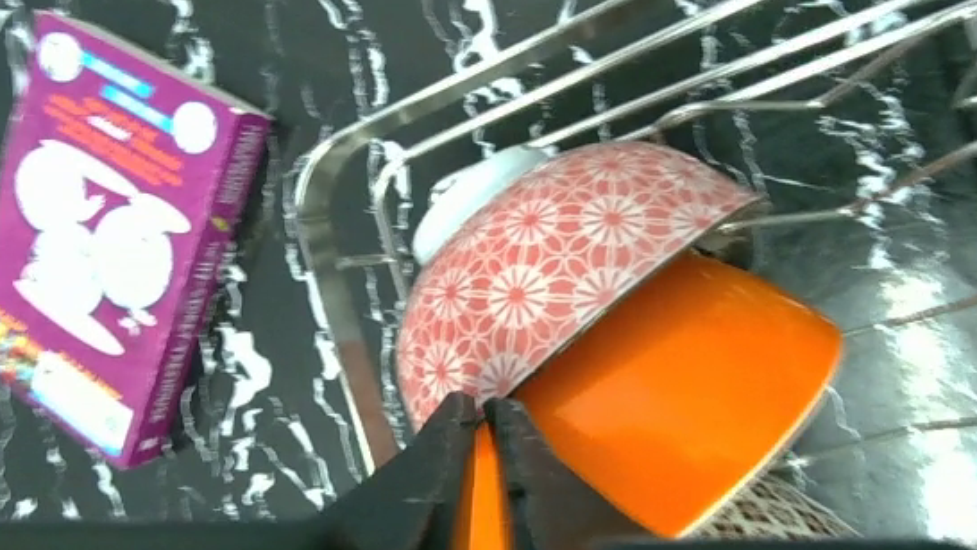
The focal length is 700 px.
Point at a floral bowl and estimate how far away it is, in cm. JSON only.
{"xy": [546, 271], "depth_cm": 15.5}
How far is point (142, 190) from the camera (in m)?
0.335
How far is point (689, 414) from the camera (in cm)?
14.2
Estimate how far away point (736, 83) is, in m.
0.255
